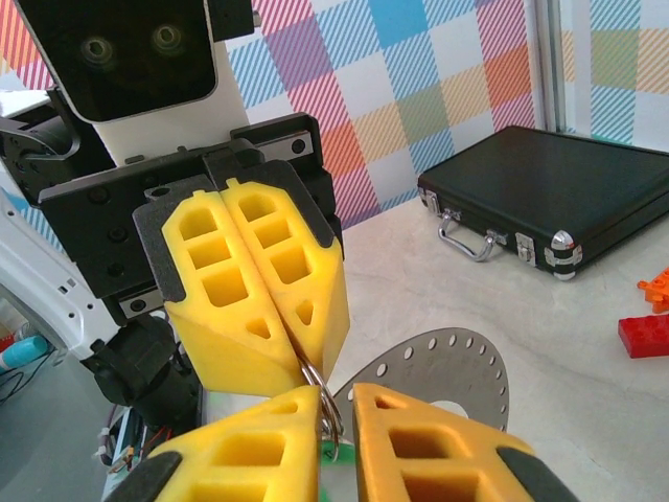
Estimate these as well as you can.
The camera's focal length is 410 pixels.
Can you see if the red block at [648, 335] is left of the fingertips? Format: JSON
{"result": false}
